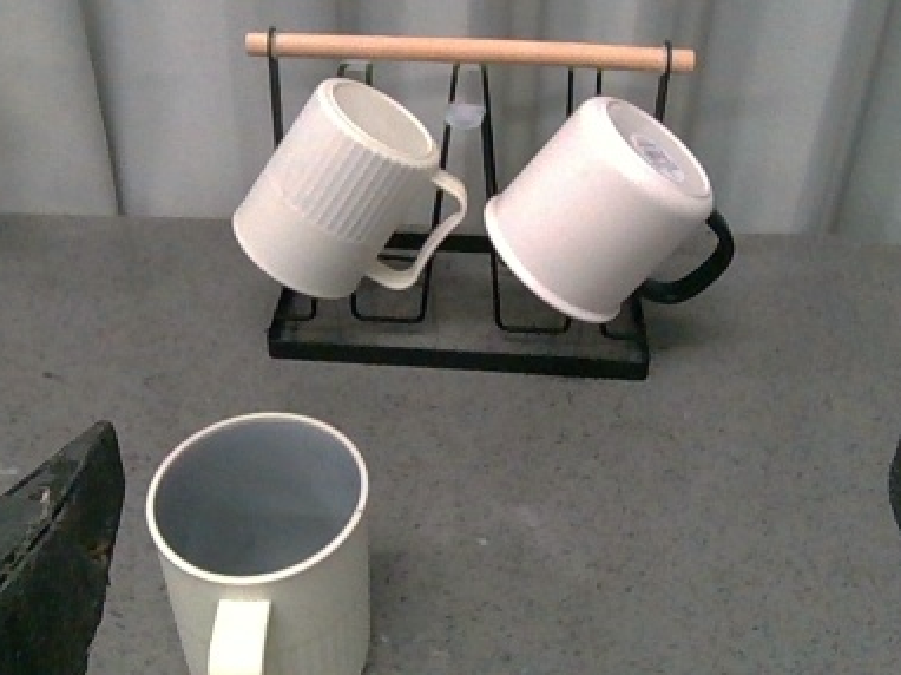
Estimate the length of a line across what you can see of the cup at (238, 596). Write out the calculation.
Actual size ≈ 7.2 cm
Endpoints: (169, 598), (365, 595)
Size in pixels = √((365 - 169)² + (598 - 595)²) = 196 px
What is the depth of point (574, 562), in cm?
43.3
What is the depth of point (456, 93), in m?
0.561
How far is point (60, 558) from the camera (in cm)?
8.3
